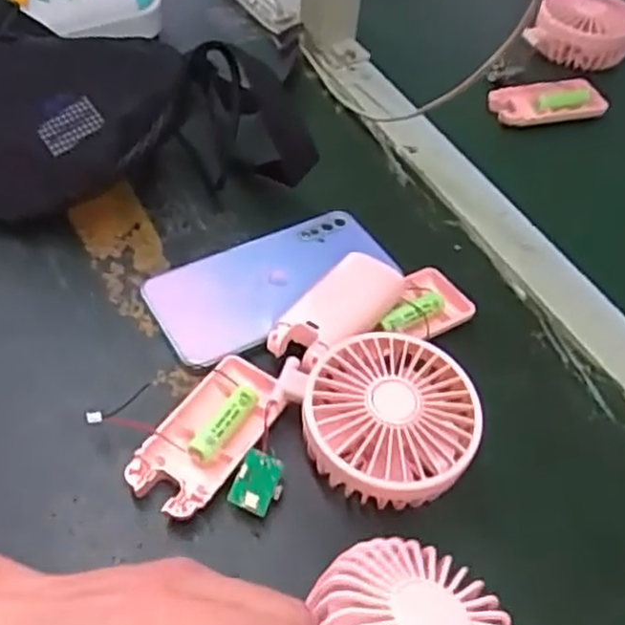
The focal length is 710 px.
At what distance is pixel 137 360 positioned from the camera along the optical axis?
0.41m

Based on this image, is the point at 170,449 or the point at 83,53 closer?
the point at 170,449

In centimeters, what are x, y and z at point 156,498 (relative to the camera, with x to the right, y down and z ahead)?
(-8.0, 9.5, 36.2)

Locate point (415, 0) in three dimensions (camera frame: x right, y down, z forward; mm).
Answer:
(185, -563, 1265)

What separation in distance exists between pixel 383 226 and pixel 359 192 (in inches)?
1.17

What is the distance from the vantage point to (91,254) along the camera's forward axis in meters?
0.46

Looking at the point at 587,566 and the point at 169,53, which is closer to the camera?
the point at 587,566

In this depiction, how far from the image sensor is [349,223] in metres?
0.49

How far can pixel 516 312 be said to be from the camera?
472 mm

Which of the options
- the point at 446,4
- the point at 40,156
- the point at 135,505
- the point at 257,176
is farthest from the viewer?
the point at 446,4

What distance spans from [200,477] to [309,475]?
0.06m

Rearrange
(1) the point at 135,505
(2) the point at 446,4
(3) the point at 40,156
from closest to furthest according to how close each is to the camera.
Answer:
(1) the point at 135,505, (3) the point at 40,156, (2) the point at 446,4

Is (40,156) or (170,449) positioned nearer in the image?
(170,449)

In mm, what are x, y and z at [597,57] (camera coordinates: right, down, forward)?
(264, -237, 663)

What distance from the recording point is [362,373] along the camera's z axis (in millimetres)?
373

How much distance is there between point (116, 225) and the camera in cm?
48.0

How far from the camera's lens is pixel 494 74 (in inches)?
25.11

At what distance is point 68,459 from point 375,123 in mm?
349

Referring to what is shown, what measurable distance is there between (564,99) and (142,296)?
0.41 meters

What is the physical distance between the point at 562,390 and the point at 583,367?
25mm

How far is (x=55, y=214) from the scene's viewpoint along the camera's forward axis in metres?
0.46

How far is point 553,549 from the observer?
0.36 m

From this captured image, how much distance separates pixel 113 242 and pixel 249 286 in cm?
10.6
